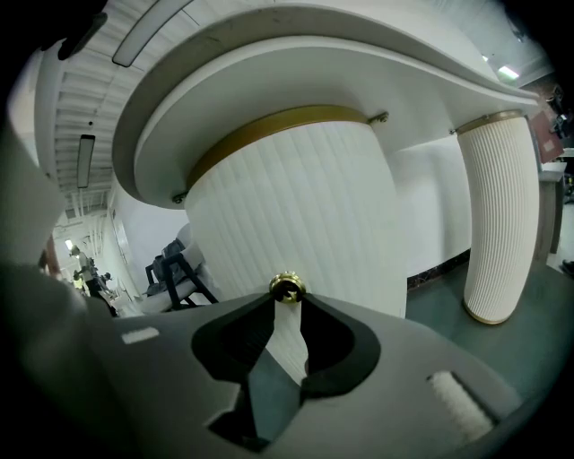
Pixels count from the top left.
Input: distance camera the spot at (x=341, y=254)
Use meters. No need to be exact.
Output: 0.10 m
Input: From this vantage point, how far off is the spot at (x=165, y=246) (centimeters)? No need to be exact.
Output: 97 cm
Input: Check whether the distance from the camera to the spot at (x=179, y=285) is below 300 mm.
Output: no
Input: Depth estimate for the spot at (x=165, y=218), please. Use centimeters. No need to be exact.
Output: 89 cm
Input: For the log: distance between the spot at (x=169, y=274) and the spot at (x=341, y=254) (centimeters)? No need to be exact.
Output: 74 cm
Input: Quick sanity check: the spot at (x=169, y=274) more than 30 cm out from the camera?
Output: yes
